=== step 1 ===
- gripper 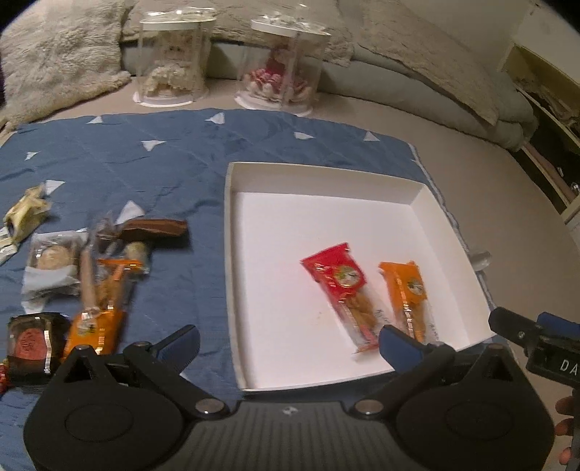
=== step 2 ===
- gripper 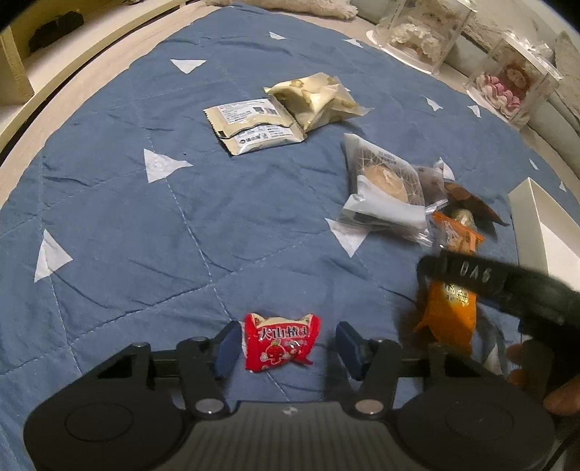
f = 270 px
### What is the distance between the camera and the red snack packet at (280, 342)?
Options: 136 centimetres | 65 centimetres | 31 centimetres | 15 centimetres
15 centimetres

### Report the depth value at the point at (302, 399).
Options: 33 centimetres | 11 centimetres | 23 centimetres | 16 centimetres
16 centimetres

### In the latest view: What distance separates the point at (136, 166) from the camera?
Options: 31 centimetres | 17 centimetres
17 centimetres

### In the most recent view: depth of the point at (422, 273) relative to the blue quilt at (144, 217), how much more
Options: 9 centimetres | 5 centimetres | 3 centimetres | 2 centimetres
5 centimetres

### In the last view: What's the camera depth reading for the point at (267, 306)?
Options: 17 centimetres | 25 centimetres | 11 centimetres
17 centimetres

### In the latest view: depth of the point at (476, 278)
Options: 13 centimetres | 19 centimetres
13 centimetres

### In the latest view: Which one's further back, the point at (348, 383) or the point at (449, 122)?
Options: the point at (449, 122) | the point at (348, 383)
the point at (449, 122)

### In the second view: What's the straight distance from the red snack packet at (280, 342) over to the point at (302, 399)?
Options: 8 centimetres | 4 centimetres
4 centimetres

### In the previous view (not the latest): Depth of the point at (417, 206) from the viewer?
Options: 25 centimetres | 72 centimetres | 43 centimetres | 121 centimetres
43 centimetres

